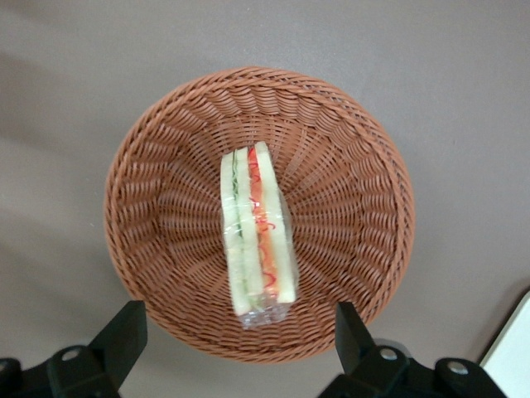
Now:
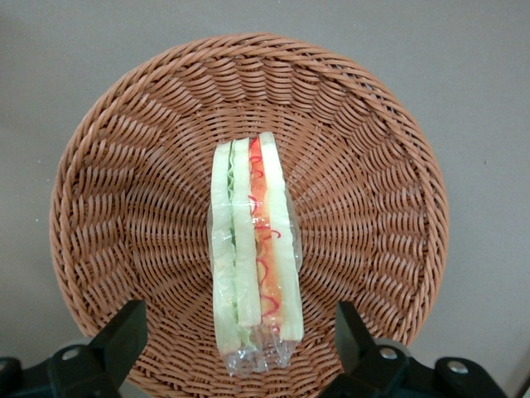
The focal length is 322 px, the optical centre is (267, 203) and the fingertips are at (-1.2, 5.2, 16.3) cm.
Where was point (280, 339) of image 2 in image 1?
[278, 302]
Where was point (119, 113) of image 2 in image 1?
[144, 141]
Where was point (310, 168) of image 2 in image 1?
[300, 165]
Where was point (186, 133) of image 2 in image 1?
[197, 146]
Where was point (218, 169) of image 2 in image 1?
[225, 177]
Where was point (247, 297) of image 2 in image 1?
[252, 275]
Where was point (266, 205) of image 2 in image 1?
[262, 204]
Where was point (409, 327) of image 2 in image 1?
[388, 286]
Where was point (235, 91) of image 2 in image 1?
[232, 109]
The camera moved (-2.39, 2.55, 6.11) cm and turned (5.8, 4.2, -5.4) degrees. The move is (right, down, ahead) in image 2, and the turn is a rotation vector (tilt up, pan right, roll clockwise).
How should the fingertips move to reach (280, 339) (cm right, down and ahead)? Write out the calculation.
Match in image 1: (278, 302)
Lens distortion: small
Corrected for the turn = (278, 302) rotated by (-5.8, -4.2, 5.4) degrees = (243, 339)
Shift in x = 243 - 280 = -37 px
Pixels from centre = 243 - 267 = -24 px
Depth = (focal length · move right - pixels from centre · move ahead) / shift = (322 · (-2.39) - (-24) · 6.11) / (-37) = (-769.58 - (-146.64)) / (-37) = -622.94 / (-37) = 16.8 cm
Right of the camera = (x - centre x) · depth / focal length = (280 - 267) · 16.8 / 322 = 0.7 cm
Down from the camera = (y - centre y) · depth / focal length = (339 - 203) · 16.8 / 322 = 7.1 cm
Offset = (right, down, depth) - fingertips = (0.7, 7.1, 16.8) - (-1.2, 5.2, 16.3) = (1.9, 1.9, 0.5) cm
Between the fingers? no
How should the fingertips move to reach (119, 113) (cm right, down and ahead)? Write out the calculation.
Match in image 1: (144, 141)
Lens distortion: small
Corrected for the turn = (144, 141) rotated by (-5.8, -4.2, 5.4) degrees = (123, 160)
Shift in y = 160 - 113 = 47 px
Pixels from centre = 160 - 203 = -43 px
Depth = (focal length · move down - pixels from centre · move ahead) / shift = (322 · 2.55 - (-43) · 6.11) / 47 = (821.1 - (-262.73)) / 47 = 1083.83 / 47 = 23.1 cm
Right of the camera = (x - centre x) · depth / focal length = (119 - 267) · 23.1 / 322 = -10.6 cm
Down from the camera = (y - centre y) · depth / focal length = (113 - 203) · 23.1 / 322 = -6.5 cm
Offset = (right, down, depth) - fingertips = (-10.6, -6.5, 23.1) - (-1.2, 5.2, 16.3) = (-9.4, -11.7, 6.8) cm
Between the fingers? no
